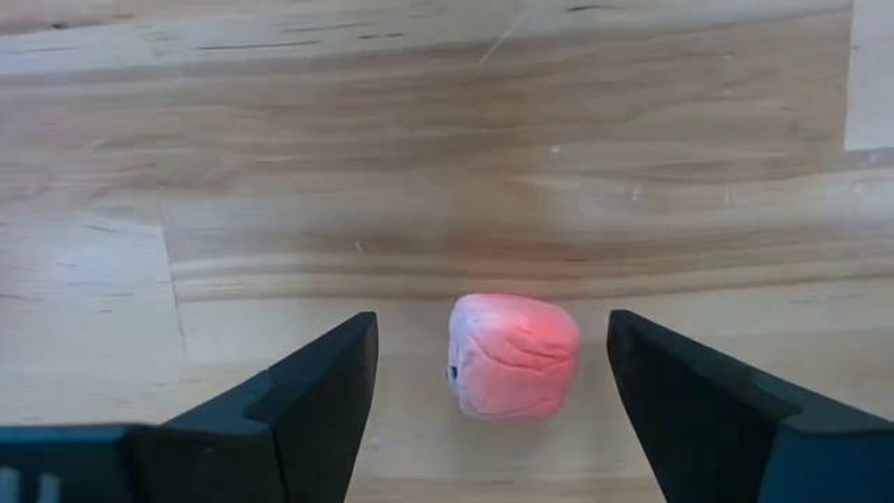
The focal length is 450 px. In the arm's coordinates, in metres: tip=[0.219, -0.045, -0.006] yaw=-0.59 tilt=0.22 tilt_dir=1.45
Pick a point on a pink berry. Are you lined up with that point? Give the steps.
Pink berry: at (514, 355)
Spot straight below the gripper: (496, 330)
Offset right in the image ≈ 0.004 m
Offset up in the image ≈ -0.001 m
Image right, in the arm's axes = (cos(yaw), sin(yaw)) = (cos(-0.59), sin(-0.59)) = (0.831, -0.556)
Image up, in the arm's axes = (-sin(yaw), cos(yaw)) = (0.556, 0.831)
Move = offset right × image right + offset up × image up = 0.004 × (0.831, -0.556) + (-0.001) × (0.556, 0.831) = (0.003, -0.003) m
Target = tip + move = (0.219, -0.045) + (0.003, -0.003) = (0.222, -0.048) m
Length of the move = √(0.003² + (-0.003)²) = 0.004 m
Lined up (within 0.02 m)? 0.004 < 0.02, so yes
